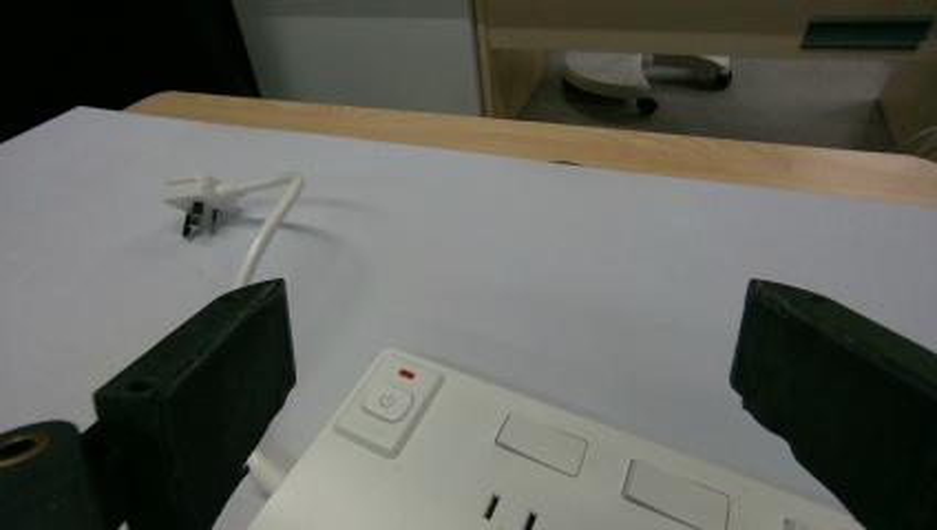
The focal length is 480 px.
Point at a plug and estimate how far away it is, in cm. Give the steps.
Position in the image: (197, 193)
Opposite edges: (180, 208), (242, 194)
Size in pixels = √((242 - 180)² + (208 - 194)²) = 64 px
Real size ≈ 4.3 cm
Distance = focal length × real size / size in pixels = 480 × 4.3 / 64 = 32.2 cm
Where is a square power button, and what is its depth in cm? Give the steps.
Position in the image: (378, 420)
Opposite edges: (363, 445), (414, 363)
Size in pixels = √((414 - 363)² + (445 - 363)²) = 97 px
Real size ≈ 3.7 cm
Distance = focal length × real size / size in pixels = 480 × 3.7 / 97 = 18.3 cm
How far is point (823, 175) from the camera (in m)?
0.327
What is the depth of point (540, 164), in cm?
34.2
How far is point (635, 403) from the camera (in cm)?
19.8
